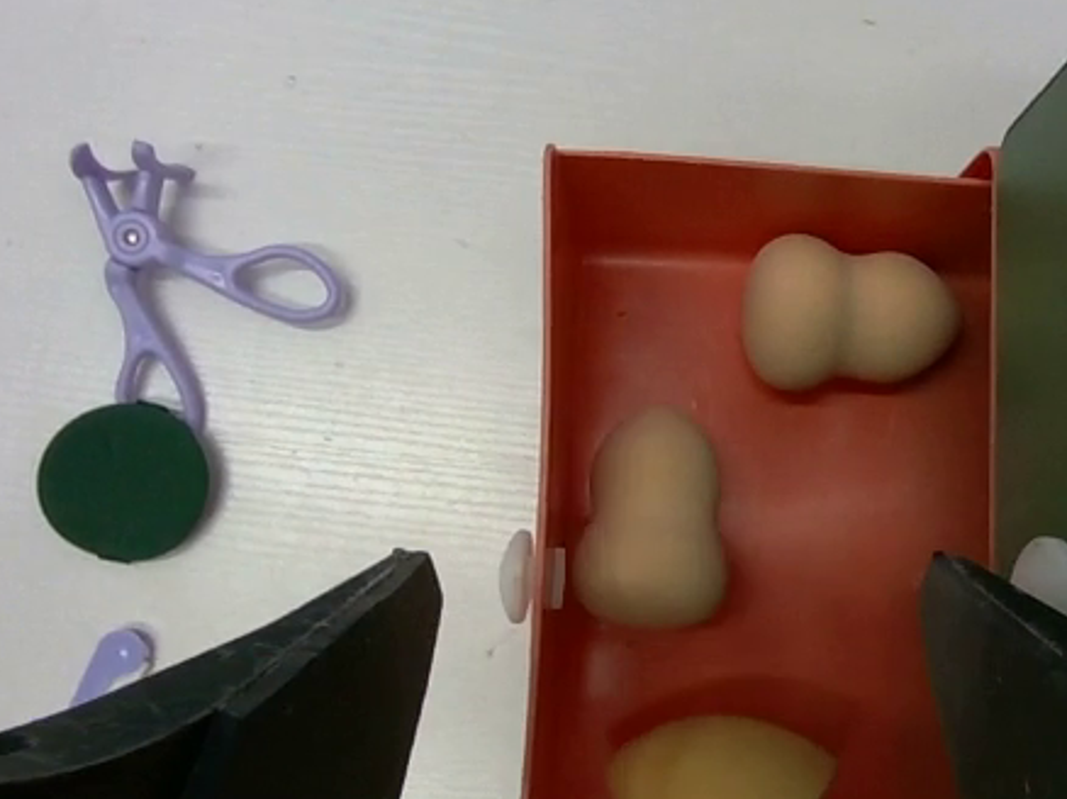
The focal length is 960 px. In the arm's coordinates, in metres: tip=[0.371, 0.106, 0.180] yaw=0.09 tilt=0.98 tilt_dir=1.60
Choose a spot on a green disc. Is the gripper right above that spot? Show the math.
Green disc: pixel (123, 473)
Going straight down, the gripper lands at: (652, 568)
Gap right in the image ≈ -0.169 m
Gap up in the image ≈ 0.031 m
Image right, in the arm's axes = (cos(yaw), sin(yaw)) = (cos(0.09), sin(0.09)) = (0.996, 0.090)
Image up, in the arm's axes = (-sin(yaw), cos(yaw)) = (-0.090, 0.996)
Move = gap right · image right + gap up · image up = -0.169 · (0.996, 0.090) + 0.031 · (-0.090, 0.996) = (-0.171, 0.016) m
Target = tip + move = (0.371, 0.106) + (-0.171, 0.016) = (0.200, 0.122) m
Length of the move = √((-0.171)² + 0.016²) = 0.172 m
Lined up (within 0.02 m)? 0.172 ≥ 0.02, so no
